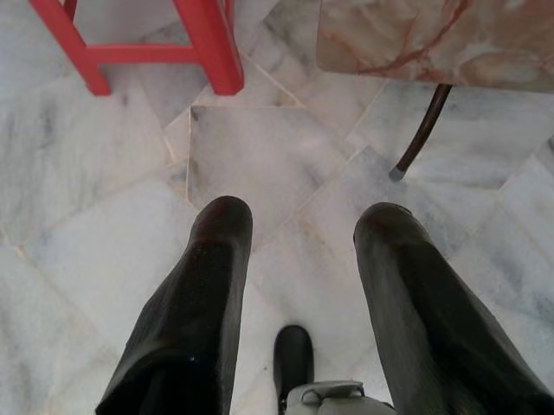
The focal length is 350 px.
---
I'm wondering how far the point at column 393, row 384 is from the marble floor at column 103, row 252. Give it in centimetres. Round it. Roughly 71 centimeters.
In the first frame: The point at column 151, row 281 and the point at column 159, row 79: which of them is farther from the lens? The point at column 159, row 79.
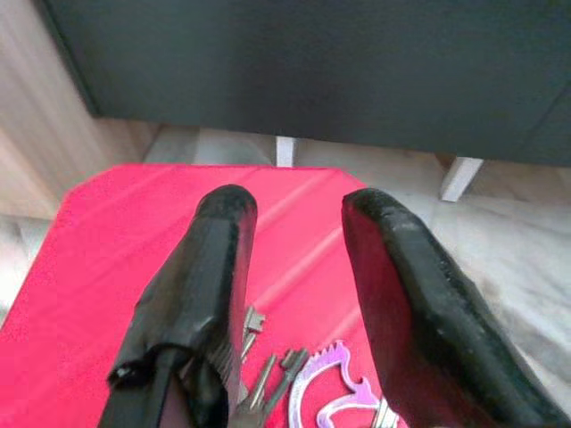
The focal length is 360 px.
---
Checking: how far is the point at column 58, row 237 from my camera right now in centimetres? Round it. Roughly 26 centimeters.
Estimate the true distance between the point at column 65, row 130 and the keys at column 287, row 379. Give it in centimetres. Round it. Roughly 60 centimeters.
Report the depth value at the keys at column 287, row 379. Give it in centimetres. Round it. Roughly 20 centimeters.
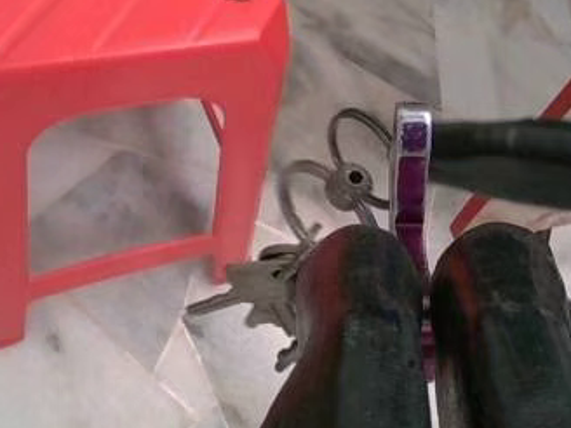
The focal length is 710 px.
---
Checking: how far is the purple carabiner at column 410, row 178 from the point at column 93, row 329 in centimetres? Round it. Roughly 80 centimeters.
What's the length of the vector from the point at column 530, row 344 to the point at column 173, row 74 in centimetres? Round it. Roughly 50 centimeters.
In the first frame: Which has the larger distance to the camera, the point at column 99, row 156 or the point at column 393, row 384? The point at column 99, row 156.
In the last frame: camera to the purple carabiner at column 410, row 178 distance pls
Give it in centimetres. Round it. Roughly 11 centimeters.
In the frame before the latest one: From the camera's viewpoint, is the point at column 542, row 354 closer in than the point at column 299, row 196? No.
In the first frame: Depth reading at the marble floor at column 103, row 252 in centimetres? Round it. Roughly 68 centimeters.
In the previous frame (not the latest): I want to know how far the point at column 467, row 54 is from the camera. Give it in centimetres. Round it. Roughly 51 centimeters.
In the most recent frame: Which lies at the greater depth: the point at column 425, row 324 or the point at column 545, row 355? The point at column 425, row 324.
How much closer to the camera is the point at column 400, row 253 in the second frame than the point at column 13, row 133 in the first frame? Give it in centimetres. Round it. 69 centimeters.
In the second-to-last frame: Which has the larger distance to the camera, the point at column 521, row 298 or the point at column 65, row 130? The point at column 521, row 298.
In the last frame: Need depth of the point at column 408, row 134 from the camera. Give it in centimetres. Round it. Roughly 11 centimeters.
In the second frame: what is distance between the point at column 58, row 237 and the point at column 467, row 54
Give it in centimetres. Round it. Roughly 55 centimeters.
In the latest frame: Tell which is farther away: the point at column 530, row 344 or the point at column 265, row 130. The point at column 265, row 130.
